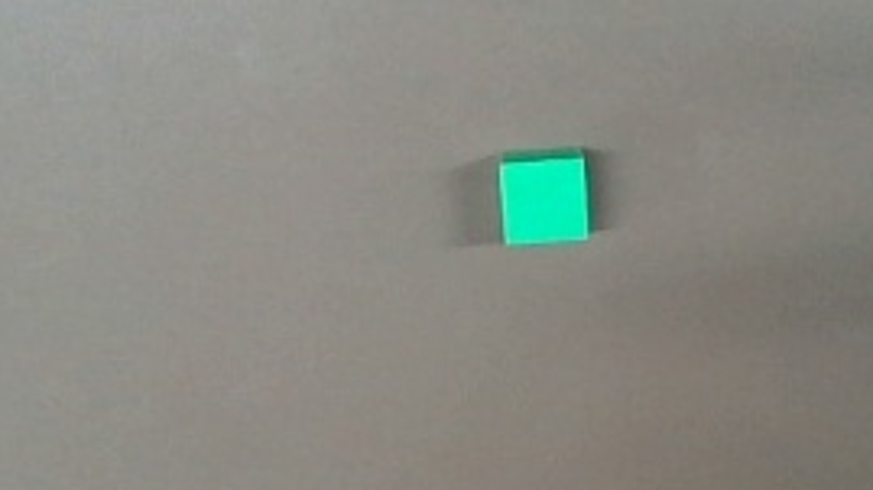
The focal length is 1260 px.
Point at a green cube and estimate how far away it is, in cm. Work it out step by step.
Location: (543, 189)
Edges: (545, 150), (545, 241)
Size in pixels = 241 - 150 = 91 px
Real size ~ 3.9 cm
Distance = focal length * real size / size in pixels = 1260 * 3.9 / 91 = 54.0 cm
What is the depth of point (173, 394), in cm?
58.2
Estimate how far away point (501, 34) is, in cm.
53.7
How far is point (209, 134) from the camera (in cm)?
55.0
